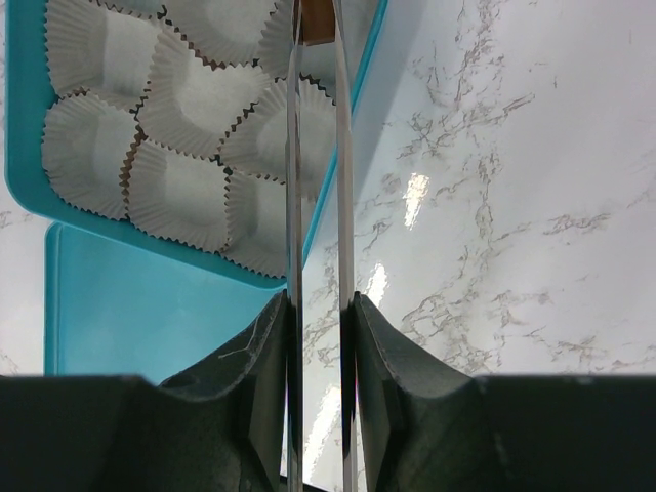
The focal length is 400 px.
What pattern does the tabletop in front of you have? It has a white marble pattern with grey-brown veins.
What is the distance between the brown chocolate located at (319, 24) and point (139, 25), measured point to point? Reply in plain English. The 3D distance between the brown chocolate located at (319, 24) and point (139, 25) comes to 132 mm.
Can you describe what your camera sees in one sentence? My gripper is holding a small brown item above a teal box lined with white paper cups, with a flat teal piece beside it on a marbled surface.
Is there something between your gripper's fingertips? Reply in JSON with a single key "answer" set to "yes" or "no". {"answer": "yes"}
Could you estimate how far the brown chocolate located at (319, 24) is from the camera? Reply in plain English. The picture puts the brown chocolate located at (319, 24) at a depth of 175 mm.
